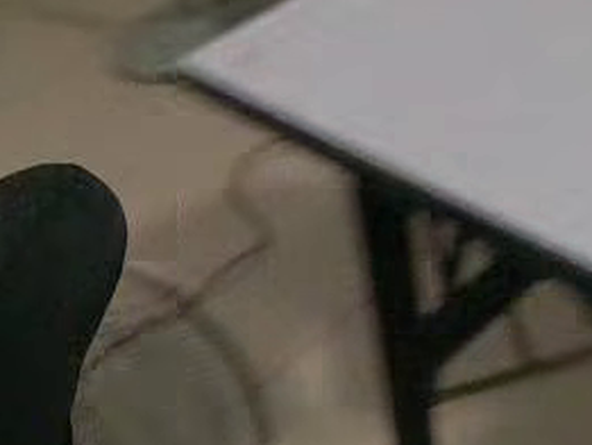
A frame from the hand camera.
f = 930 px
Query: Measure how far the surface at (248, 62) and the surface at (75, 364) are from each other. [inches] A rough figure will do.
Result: 13
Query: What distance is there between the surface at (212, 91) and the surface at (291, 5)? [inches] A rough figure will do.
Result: 3
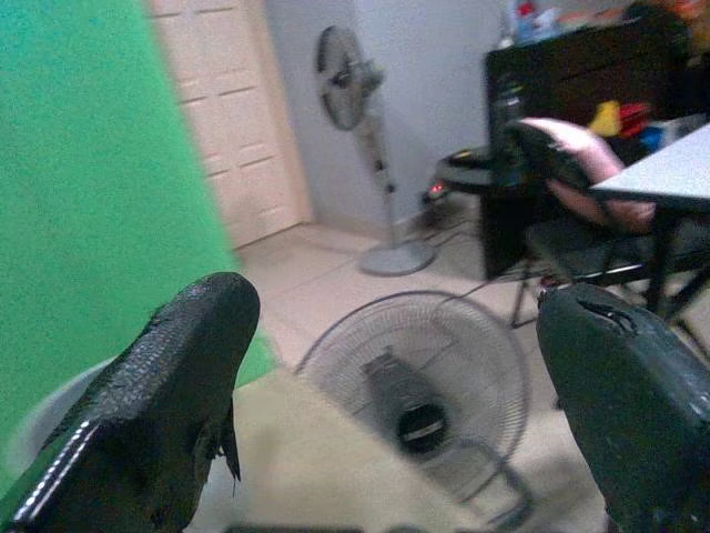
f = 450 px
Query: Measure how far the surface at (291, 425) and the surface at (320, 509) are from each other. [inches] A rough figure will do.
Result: 3
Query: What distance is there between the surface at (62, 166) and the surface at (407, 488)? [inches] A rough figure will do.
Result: 11
